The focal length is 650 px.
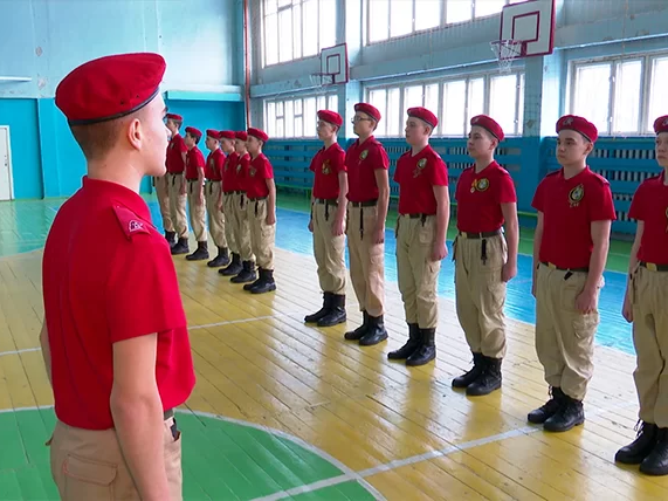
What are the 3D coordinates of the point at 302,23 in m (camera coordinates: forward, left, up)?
(17.92, 0.88, 6.28)

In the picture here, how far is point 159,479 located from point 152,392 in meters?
0.18

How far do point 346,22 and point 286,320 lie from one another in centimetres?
1119

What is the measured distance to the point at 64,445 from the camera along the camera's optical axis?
4.41 ft

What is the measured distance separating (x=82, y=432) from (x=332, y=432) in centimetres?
256

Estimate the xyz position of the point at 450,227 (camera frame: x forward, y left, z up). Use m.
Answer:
(11.92, -2.13, 0.42)

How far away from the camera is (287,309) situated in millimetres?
6482

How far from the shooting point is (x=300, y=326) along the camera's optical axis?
19.4ft

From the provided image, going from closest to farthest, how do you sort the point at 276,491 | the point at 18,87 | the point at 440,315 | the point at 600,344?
the point at 276,491 < the point at 600,344 < the point at 440,315 < the point at 18,87

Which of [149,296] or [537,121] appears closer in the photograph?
[149,296]

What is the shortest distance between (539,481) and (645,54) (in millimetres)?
8520

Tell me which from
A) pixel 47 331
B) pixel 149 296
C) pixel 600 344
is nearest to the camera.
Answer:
pixel 149 296

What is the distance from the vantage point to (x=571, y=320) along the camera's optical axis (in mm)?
3591

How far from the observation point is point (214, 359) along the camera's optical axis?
499cm

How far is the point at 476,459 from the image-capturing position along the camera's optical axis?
340 cm

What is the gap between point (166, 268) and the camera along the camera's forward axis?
1240mm

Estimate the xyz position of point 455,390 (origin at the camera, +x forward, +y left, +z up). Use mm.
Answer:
(4330, -806, -928)

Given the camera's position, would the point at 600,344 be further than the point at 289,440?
Yes

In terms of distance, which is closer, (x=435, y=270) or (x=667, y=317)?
(x=667, y=317)

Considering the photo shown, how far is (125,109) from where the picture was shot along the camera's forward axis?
1.27 meters

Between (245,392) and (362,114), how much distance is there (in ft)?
7.82

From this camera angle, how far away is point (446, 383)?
446cm

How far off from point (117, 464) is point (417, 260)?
360cm
